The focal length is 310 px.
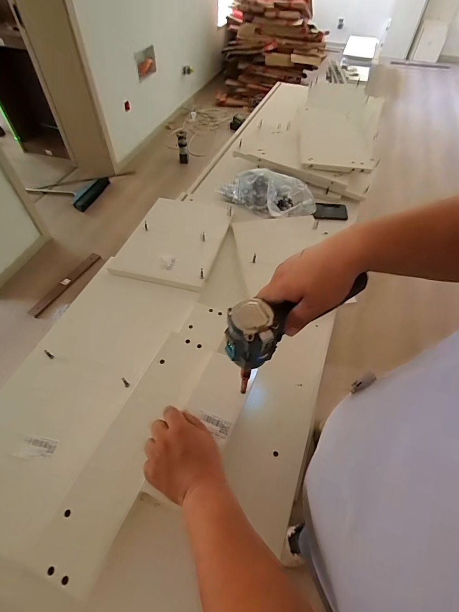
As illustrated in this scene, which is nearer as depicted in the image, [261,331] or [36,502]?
[261,331]

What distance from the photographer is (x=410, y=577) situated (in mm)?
205

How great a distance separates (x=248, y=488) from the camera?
2.030ft

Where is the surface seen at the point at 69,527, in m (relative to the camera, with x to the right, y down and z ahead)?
(-0.230, 0.319, 0.452)

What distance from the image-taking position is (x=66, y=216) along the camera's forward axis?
245.3 centimetres

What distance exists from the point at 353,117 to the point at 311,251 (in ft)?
5.443

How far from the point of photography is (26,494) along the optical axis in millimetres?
514

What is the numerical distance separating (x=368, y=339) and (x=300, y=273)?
4.635 ft

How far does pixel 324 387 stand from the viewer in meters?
1.464

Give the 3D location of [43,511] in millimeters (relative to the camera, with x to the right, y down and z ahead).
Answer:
(-289, 318, 487)

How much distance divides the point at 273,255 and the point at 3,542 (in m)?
0.780

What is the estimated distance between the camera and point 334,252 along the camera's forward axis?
1.132 feet

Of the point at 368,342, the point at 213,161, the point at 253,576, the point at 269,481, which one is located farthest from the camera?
the point at 368,342

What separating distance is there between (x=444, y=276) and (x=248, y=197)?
29.04 inches

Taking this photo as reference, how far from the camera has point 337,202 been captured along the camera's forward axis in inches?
41.69

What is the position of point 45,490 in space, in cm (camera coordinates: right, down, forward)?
(-30.5, 30.6, 52.0)

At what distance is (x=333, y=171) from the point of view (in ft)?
3.485

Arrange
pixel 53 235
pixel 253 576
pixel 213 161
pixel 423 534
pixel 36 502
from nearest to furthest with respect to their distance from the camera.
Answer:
1. pixel 423 534
2. pixel 253 576
3. pixel 36 502
4. pixel 213 161
5. pixel 53 235

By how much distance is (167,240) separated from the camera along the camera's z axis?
0.902 m

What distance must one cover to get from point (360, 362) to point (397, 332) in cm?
23.5

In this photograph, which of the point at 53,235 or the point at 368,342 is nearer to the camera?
the point at 368,342

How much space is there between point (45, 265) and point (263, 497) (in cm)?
232.1

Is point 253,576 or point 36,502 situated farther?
point 36,502
